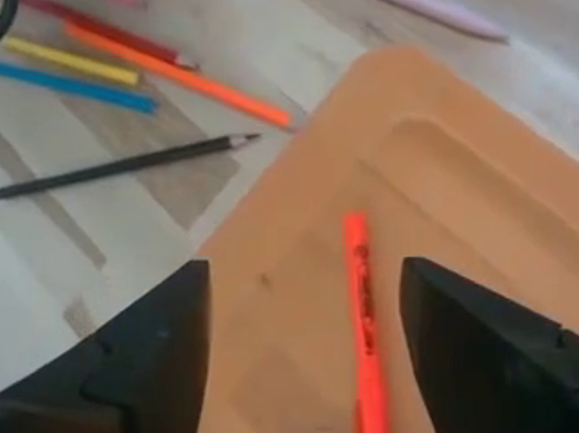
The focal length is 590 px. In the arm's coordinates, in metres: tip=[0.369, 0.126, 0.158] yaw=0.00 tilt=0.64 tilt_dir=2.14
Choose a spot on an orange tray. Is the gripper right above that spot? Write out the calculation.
Orange tray: pixel (536, 266)
Spot straight below the gripper: (413, 278)
Offset right in the picture: about 0.051 m
Offset up in the picture: about 0.005 m
Picture right, in the arm's axes = (cos(yaw), sin(yaw)) = (cos(0.00), sin(0.00)) = (1.000, 0.000)
Picture up, in the arm's axes = (-sin(yaw), cos(yaw)) = (0.000, 1.000)
Move = offset right * picture right + offset up * picture up = 0.051 * (1.000, 0.000) + 0.005 * (0.000, 1.000) = (0.051, 0.005) m
Goal = tip + move = (0.369, 0.126) + (0.051, 0.005) = (0.420, 0.131) m
Distance to move = sqrt(0.051^2 + 0.005^2) = 0.051 m
Lined up (within 0.02 m)? 0.051 >= 0.02, so no
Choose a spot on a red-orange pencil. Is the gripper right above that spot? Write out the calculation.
Red-orange pencil: pixel (365, 338)
Spot straight below the gripper: (413, 278)
Offset right in the picture: about -0.023 m
Offset up in the picture: about -0.027 m
Picture right, in the arm's axes = (cos(yaw), sin(yaw)) = (cos(0.00), sin(0.00)) = (1.000, 0.000)
Picture up, in the arm's axes = (-sin(yaw), cos(yaw)) = (0.000, 1.000)
Move = offset right * picture right + offset up * picture up = -0.023 * (1.000, 0.000) + (-0.027) * (0.000, 1.000) = (-0.023, -0.027) m
Goal = tip + move = (0.369, 0.126) + (-0.023, -0.027) = (0.346, 0.099) m
Distance to move = sqrt((-0.023)^2 + (-0.027)^2) = 0.035 m
Lined up (within 0.02 m)? 0.035 >= 0.02, so no
